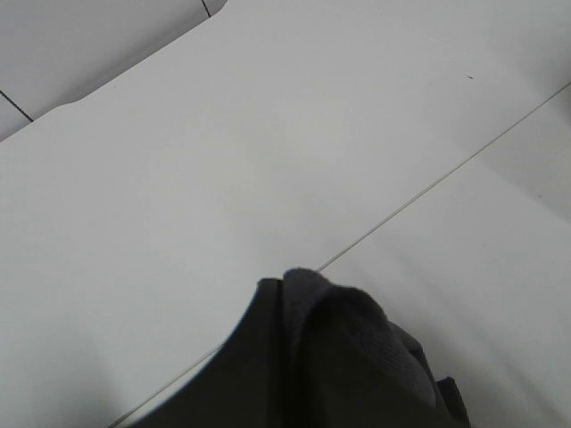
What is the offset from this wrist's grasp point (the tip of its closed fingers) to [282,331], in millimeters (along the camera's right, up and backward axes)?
(0, 1, 23)

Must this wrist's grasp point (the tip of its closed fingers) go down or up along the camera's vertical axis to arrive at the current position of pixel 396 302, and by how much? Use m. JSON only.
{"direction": "down", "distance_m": 0.082}

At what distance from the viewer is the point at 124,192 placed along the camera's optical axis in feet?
2.185

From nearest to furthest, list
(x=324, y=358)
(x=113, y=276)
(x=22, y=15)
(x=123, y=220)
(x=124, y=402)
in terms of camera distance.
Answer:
(x=324, y=358) → (x=124, y=402) → (x=113, y=276) → (x=123, y=220) → (x=22, y=15)

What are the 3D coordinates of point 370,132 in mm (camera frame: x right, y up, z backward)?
(118, 84, -597)

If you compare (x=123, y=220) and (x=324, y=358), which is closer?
(x=324, y=358)

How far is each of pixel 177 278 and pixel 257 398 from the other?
51.3 cm

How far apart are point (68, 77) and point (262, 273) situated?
1.918ft

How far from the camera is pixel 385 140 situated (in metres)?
0.582

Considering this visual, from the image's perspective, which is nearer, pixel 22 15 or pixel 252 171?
pixel 252 171

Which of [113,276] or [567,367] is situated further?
[113,276]

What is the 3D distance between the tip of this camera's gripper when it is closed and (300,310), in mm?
25

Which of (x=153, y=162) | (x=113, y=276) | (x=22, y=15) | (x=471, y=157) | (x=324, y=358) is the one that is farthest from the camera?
(x=22, y=15)

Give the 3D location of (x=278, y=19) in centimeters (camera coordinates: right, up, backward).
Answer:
(-0.9, 31.5, -79.4)

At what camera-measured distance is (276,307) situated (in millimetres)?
99

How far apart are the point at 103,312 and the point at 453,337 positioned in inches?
16.26

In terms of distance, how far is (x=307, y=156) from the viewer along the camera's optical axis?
0.604m

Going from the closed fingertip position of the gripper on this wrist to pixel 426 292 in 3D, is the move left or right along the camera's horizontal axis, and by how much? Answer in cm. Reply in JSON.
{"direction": "right", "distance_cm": 14.8}

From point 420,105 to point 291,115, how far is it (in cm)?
18.3

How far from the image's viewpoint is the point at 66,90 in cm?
85.2

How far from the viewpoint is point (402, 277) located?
47.7 cm

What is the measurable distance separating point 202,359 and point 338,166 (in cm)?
28.8

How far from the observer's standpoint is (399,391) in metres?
0.068

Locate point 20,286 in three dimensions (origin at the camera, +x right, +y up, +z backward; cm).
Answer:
(-36.7, -12.9, -62.1)

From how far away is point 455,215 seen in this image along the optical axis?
0.499m

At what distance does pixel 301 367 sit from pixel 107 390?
500mm

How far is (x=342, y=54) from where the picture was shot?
696 millimetres
